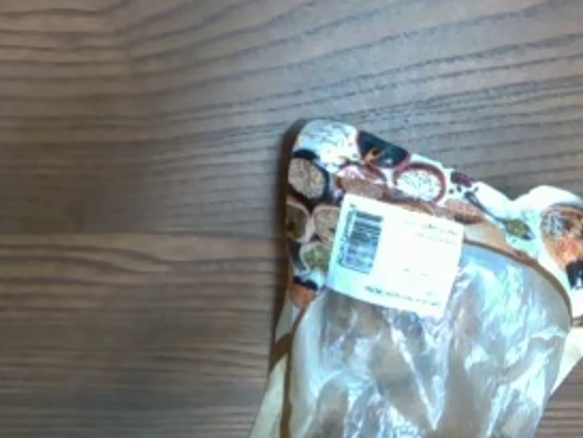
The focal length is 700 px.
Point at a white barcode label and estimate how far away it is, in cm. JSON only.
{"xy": [398, 244], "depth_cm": 27.1}
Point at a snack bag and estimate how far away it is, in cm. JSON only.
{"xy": [460, 283], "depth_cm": 27.1}
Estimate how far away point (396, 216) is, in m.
0.271
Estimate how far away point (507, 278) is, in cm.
27.2
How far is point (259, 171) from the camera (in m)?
0.311
